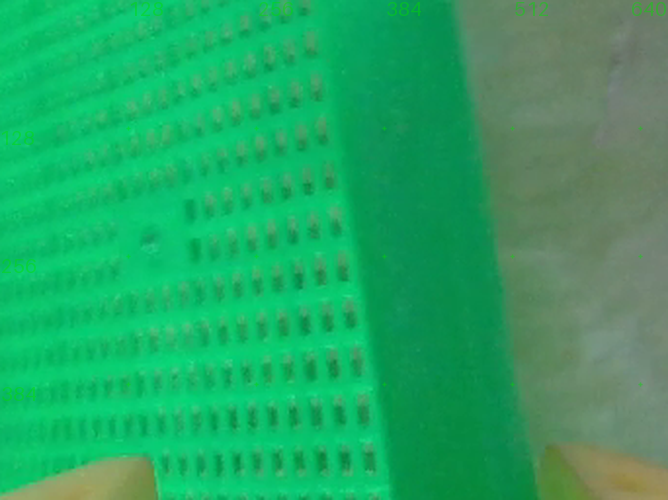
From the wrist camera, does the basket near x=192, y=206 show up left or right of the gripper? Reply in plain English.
From the hand's current position, the basket near x=192, y=206 is to the left.
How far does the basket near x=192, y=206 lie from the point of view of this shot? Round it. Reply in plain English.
The distance from the camera to the basket near x=192, y=206 is 9 inches.
